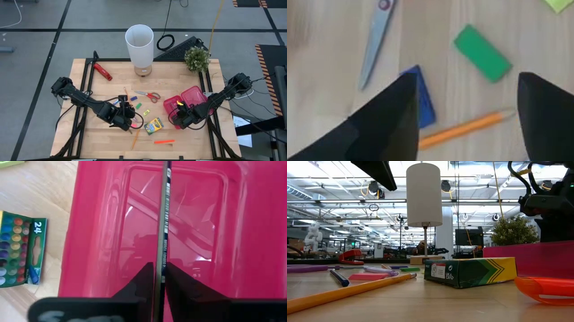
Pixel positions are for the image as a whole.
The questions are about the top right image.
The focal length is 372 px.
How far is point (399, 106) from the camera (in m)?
0.082
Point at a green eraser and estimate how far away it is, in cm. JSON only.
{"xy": [480, 52], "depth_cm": 28.0}
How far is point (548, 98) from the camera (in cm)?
8.6
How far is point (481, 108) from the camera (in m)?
0.277
